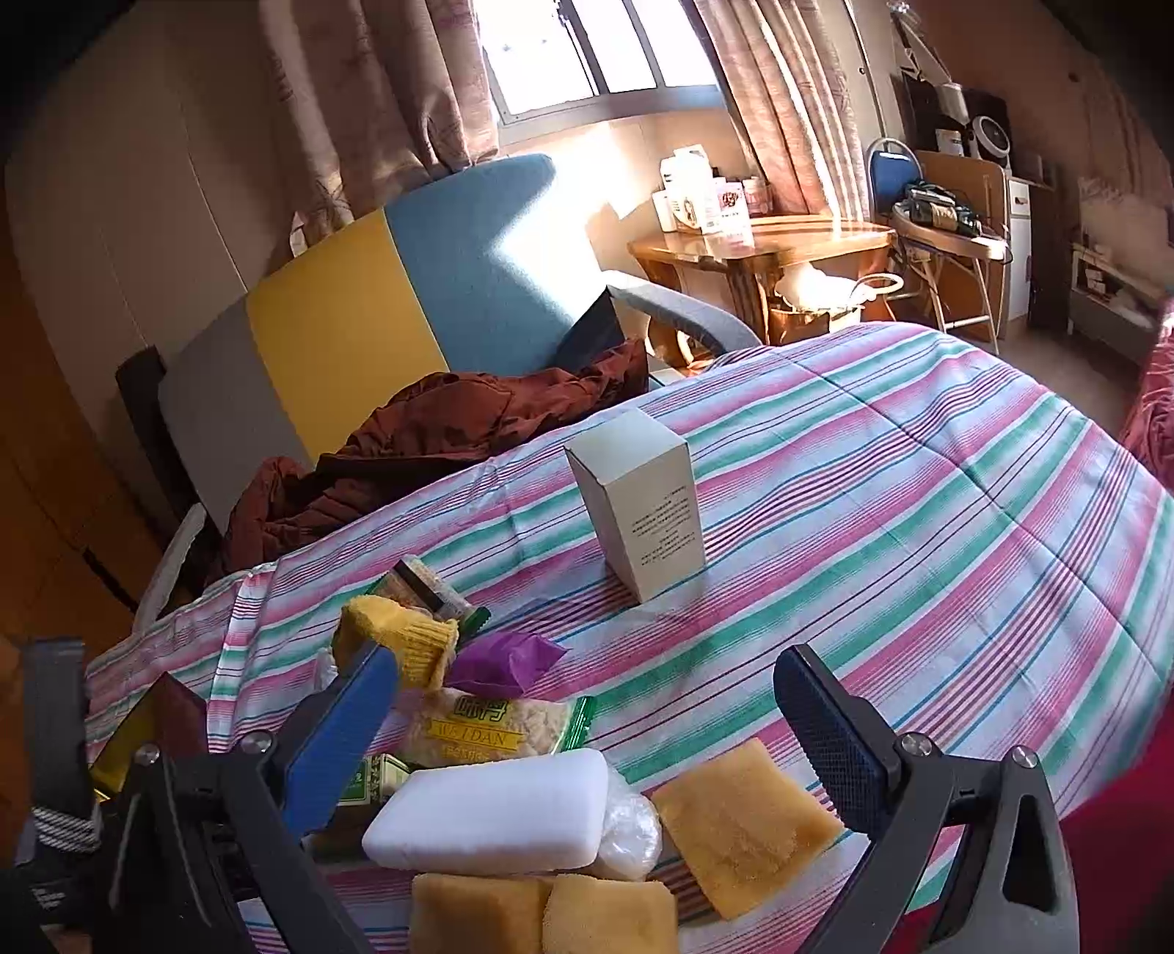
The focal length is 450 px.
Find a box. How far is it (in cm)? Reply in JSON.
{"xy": [629, 465], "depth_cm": 21.9}
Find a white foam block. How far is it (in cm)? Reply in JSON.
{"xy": [515, 816], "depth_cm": 13.8}
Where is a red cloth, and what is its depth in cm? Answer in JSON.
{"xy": [442, 425], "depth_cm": 53.7}
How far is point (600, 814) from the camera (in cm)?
13.9
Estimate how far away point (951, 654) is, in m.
0.18
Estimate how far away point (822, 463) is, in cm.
31.2
